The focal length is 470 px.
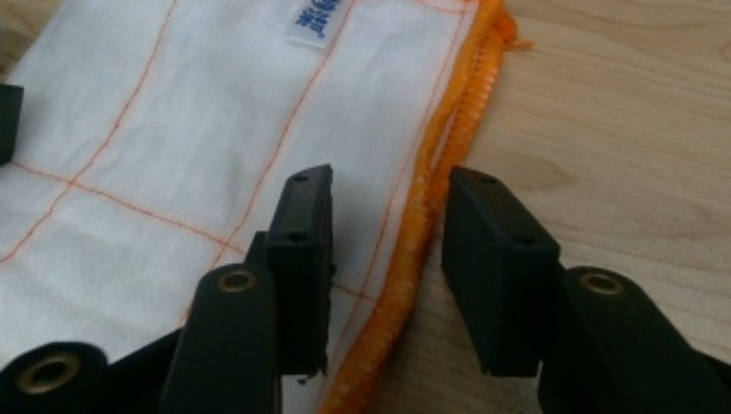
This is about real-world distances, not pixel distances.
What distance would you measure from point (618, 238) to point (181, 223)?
10.5cm

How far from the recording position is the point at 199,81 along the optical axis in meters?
0.13

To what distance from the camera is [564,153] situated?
0.12 m

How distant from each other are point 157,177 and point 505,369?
94 mm

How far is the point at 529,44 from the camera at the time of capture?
140 millimetres

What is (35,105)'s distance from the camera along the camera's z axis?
5.19 inches

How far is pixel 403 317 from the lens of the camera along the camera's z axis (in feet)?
0.35

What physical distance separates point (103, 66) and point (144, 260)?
64mm

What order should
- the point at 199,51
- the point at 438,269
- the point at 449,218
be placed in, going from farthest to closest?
1. the point at 199,51
2. the point at 438,269
3. the point at 449,218

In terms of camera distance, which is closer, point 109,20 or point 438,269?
point 438,269

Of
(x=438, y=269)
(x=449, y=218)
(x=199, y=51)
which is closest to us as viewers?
(x=449, y=218)

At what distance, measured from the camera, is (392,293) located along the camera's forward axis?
0.351ft

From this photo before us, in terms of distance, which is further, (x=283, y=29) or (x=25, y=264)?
(x=283, y=29)

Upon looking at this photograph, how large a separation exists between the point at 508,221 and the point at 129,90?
11.1cm

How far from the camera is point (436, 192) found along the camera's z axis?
11.7 centimetres

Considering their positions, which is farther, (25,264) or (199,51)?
(199,51)

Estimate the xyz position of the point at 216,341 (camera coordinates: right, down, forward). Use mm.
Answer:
(-18, 17, 58)

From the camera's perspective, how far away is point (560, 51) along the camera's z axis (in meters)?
0.14

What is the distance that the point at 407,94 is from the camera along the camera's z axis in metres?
0.13

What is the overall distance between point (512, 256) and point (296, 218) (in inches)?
1.34

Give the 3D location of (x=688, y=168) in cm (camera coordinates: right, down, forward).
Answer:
(8.0, -1.0, 12.0)

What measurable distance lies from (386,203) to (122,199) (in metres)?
0.07

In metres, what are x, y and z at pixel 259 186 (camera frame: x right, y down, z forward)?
(-0.027, -0.005, 0.119)
